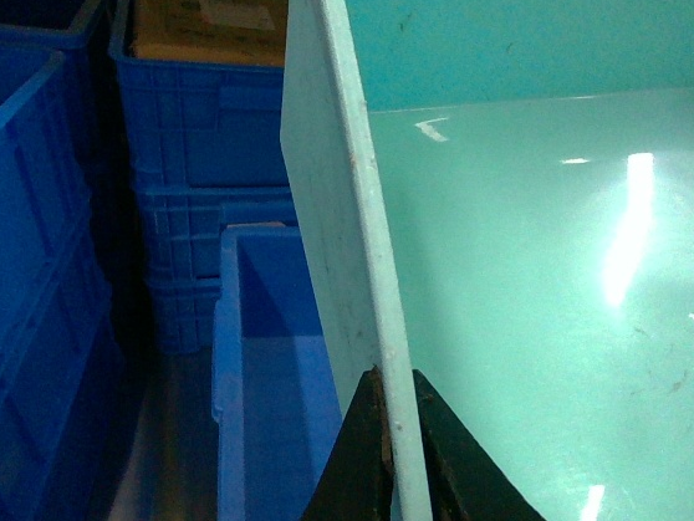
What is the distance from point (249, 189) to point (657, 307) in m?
0.529

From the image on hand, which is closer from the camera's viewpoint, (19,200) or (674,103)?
(674,103)

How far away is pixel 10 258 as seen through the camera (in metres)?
0.431

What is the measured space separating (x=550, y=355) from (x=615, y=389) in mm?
27

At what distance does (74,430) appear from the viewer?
1.872 ft

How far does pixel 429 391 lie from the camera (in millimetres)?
83

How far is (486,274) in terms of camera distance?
18.6 cm

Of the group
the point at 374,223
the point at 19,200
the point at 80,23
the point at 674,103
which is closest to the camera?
the point at 374,223

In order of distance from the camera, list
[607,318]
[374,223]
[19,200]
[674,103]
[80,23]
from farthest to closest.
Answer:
[80,23] → [19,200] → [674,103] → [607,318] → [374,223]

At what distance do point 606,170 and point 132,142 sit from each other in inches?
20.75

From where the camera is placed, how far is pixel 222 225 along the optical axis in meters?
0.659

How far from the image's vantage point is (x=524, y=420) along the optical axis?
169 mm

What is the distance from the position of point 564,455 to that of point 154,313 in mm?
688

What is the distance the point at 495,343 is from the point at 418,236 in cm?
4.9

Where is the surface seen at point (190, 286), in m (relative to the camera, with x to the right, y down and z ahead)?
(-0.228, 0.039, 0.733)

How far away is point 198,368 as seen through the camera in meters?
0.774

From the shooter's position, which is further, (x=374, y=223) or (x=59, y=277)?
(x=59, y=277)

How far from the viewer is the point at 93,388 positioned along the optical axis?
63.7 cm

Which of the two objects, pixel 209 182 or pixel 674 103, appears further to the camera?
pixel 209 182

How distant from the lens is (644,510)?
16.2 centimetres

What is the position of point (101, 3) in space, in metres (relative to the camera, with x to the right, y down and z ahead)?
(-0.305, -0.320, 0.638)

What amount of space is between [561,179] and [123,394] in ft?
2.312

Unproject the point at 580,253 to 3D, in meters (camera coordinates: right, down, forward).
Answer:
(0.091, -0.003, 0.196)
